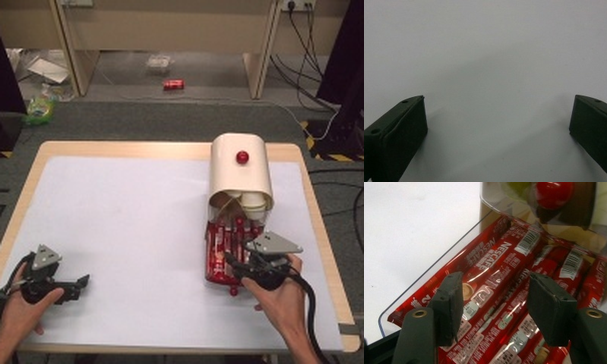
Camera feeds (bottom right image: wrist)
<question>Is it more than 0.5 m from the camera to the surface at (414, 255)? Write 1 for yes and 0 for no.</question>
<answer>0</answer>
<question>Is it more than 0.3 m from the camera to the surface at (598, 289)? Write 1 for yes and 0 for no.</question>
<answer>0</answer>
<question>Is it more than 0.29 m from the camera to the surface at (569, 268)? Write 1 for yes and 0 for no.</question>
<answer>0</answer>
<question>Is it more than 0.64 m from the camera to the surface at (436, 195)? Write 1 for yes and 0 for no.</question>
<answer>0</answer>
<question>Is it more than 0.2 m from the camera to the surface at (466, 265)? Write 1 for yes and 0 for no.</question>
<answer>0</answer>
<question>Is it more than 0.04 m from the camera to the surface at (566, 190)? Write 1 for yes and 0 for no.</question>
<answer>1</answer>
